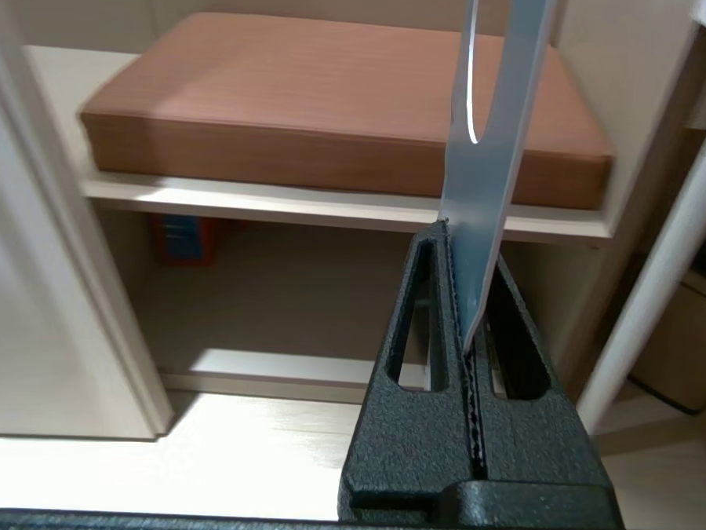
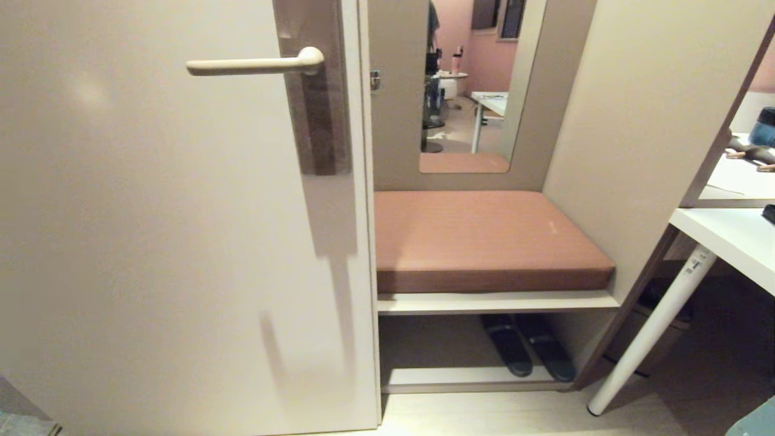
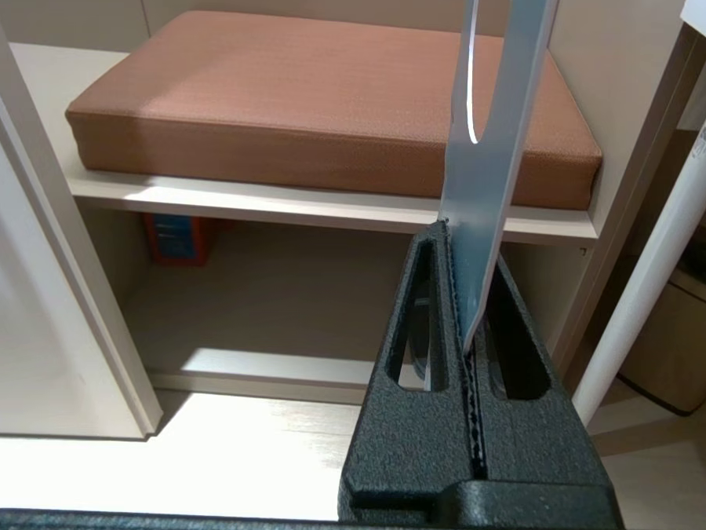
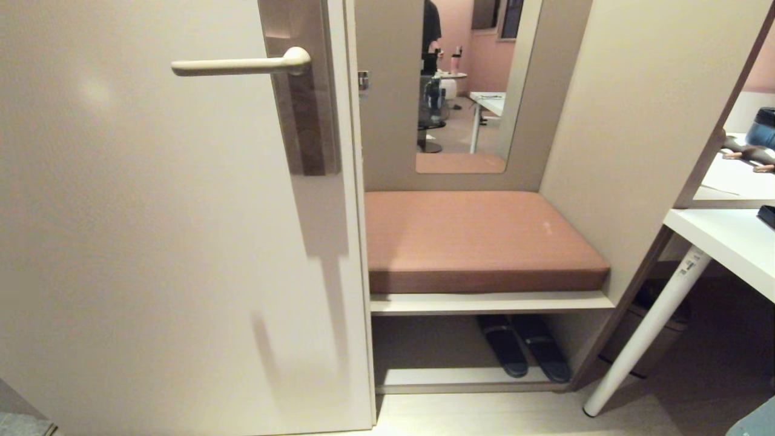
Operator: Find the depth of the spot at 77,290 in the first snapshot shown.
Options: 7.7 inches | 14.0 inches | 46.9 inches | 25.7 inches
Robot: 25.7 inches
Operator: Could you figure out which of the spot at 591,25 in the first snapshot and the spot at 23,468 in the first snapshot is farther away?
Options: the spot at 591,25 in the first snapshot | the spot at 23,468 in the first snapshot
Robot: the spot at 23,468 in the first snapshot
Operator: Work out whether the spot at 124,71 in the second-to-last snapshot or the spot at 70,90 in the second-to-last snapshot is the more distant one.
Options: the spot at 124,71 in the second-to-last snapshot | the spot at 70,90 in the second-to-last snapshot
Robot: the spot at 70,90 in the second-to-last snapshot
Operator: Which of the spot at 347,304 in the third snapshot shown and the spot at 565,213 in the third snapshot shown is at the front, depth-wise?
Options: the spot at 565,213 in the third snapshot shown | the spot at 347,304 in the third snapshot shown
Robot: the spot at 565,213 in the third snapshot shown
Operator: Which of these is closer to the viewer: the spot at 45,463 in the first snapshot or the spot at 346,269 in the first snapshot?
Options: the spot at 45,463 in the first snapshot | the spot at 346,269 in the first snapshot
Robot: the spot at 45,463 in the first snapshot
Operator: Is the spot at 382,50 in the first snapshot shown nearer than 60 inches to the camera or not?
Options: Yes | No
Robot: Yes
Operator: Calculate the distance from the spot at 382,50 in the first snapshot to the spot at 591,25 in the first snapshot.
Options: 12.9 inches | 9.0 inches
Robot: 12.9 inches
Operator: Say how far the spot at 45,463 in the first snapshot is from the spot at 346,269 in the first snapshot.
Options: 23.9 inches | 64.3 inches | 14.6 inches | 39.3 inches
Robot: 23.9 inches
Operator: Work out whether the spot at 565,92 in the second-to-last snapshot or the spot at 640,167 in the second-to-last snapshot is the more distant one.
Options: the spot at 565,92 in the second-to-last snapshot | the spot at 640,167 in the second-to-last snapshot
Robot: the spot at 565,92 in the second-to-last snapshot
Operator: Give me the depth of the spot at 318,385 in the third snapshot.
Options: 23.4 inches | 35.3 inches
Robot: 35.3 inches
